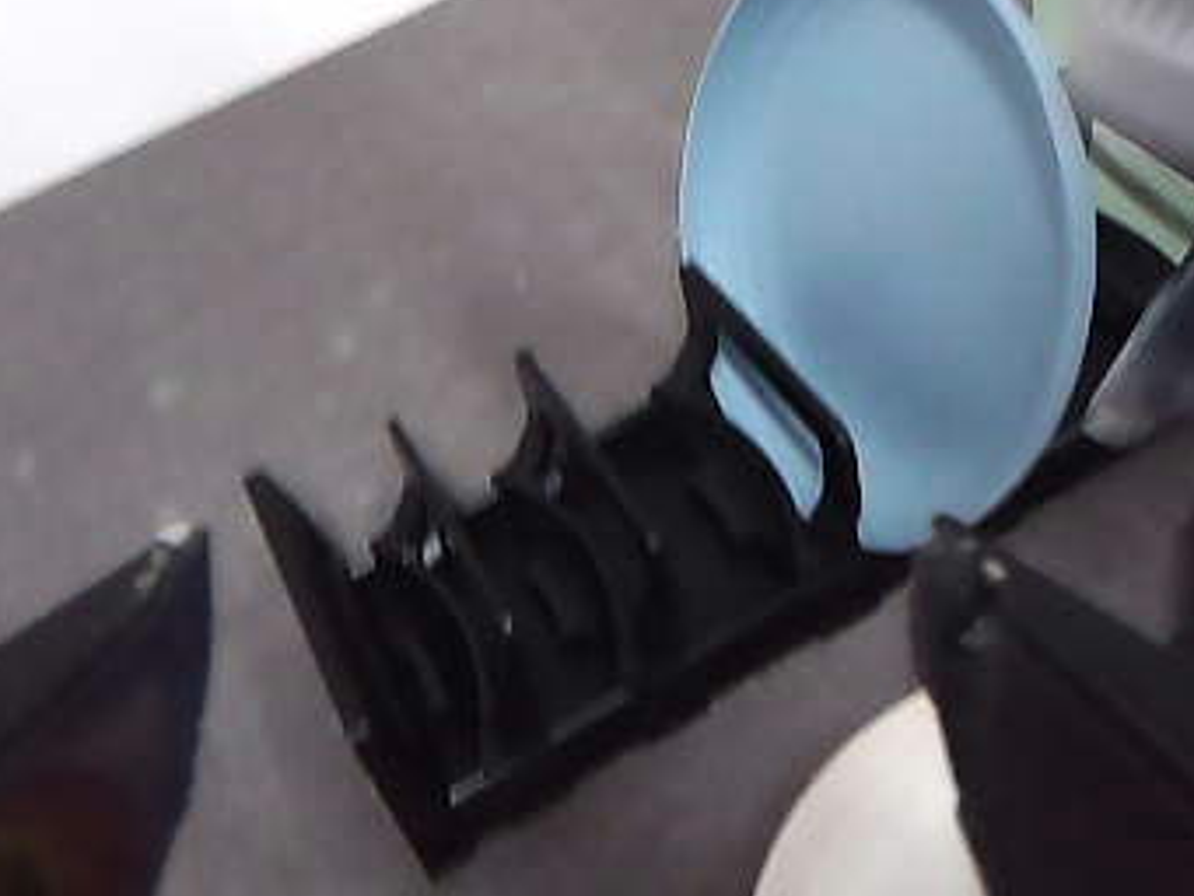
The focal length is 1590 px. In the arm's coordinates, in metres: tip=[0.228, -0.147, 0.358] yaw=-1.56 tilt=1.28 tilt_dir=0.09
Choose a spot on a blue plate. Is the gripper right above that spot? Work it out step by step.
Blue plate: at (891, 218)
Going straight down, the gripper lands: below the picture
Offset right in the picture ≈ 0.053 m
Offset up in the picture ≈ 0.351 m
Picture right, in the arm's axes = (cos(yaw), sin(yaw)) = (cos(-1.56), sin(-1.56)) = (0.011, -1.000)
Picture up, in the arm's axes = (-sin(yaw), cos(yaw)) = (1.000, 0.011)
Move = offset right × picture right + offset up × picture up = 0.053 × (0.011, -1.000) + 0.351 × (1.000, 0.011) = (0.352, -0.049) m
New position = tip + move = (0.228, -0.147) + (0.352, -0.049) = (0.580, -0.196) m
Length of the move = √(0.352² + (-0.049)²) = 0.355 m
Lined up (within 0.02 m)? 0.355 ≥ 0.02, so no
